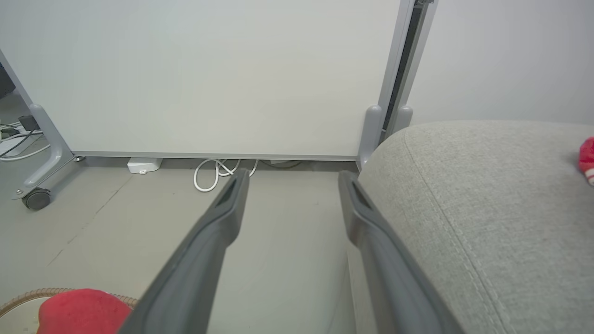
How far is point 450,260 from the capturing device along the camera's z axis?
16.2 centimetres

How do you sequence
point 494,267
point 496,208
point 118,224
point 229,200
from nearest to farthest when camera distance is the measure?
point 229,200 → point 494,267 → point 496,208 → point 118,224

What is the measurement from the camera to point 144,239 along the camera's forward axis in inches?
21.77

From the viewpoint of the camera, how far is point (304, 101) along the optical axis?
589 millimetres

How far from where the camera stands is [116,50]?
1.718 feet

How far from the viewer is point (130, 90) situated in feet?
1.919

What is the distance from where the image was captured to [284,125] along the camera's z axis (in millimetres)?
634

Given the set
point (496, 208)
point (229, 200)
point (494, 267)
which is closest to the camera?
point (229, 200)

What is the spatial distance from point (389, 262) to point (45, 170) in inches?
38.07

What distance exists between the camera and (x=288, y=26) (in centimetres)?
48.4

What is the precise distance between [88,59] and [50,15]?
113 millimetres

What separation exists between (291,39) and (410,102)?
33.9 centimetres

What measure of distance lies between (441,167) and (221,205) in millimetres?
224

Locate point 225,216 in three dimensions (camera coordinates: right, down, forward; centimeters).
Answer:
(-2.3, 1.7, 7.7)

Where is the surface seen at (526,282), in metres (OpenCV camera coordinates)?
(0.141, 0.071, 0.128)

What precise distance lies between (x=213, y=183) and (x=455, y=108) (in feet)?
2.366

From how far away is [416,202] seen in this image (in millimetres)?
215

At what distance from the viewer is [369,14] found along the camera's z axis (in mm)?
465

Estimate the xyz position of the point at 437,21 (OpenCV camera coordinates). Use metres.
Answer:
(0.302, -0.307, 0.464)

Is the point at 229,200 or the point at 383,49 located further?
the point at 383,49

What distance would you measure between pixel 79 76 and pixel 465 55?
37.50 inches

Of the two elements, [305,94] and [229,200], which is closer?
[229,200]

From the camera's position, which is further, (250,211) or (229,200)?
(250,211)
